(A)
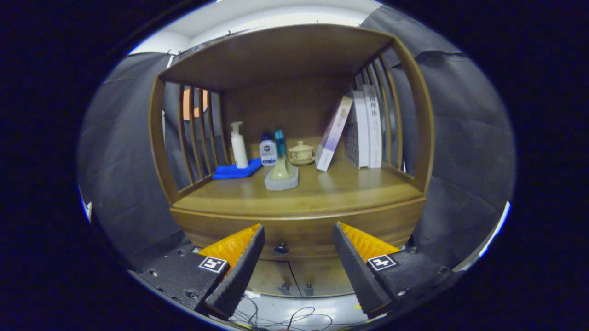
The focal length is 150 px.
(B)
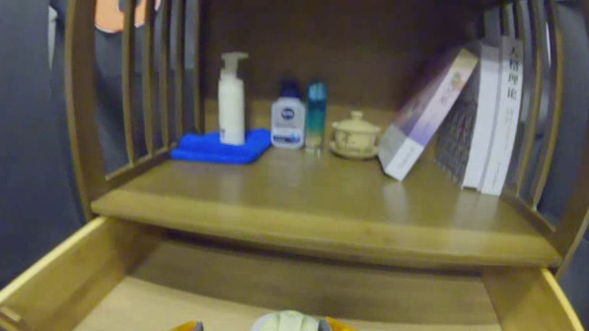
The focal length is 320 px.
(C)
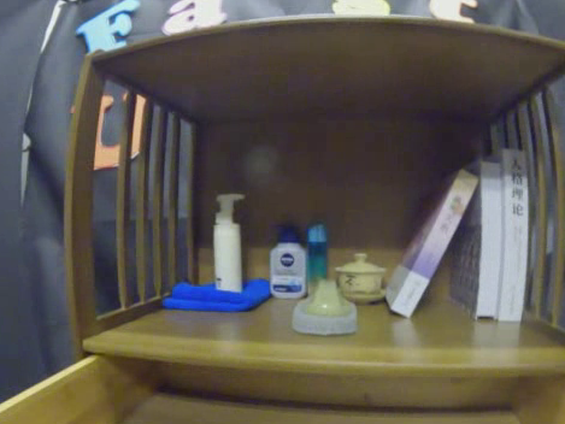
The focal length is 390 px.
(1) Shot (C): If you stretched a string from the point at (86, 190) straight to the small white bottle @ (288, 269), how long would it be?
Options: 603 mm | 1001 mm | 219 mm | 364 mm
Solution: 364 mm
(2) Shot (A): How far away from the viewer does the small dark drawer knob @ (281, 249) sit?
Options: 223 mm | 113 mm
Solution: 223 mm
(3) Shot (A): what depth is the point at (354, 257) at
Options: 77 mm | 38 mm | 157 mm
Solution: 77 mm
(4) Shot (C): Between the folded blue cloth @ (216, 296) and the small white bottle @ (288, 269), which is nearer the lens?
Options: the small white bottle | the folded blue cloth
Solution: the folded blue cloth
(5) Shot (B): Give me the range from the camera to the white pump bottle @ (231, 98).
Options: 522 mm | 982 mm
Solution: 522 mm
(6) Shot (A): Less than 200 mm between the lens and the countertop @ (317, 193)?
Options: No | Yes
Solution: No
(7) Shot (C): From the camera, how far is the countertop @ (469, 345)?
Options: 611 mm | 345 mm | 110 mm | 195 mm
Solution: 345 mm
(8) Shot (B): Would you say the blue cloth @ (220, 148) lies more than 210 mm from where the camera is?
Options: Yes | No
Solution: Yes
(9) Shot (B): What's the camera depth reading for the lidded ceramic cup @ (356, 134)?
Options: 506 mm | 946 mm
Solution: 506 mm
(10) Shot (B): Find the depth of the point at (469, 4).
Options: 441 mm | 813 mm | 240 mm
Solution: 441 mm
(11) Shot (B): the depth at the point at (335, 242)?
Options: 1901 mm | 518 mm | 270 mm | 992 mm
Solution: 270 mm
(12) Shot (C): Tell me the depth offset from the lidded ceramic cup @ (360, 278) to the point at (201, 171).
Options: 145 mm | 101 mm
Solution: 145 mm
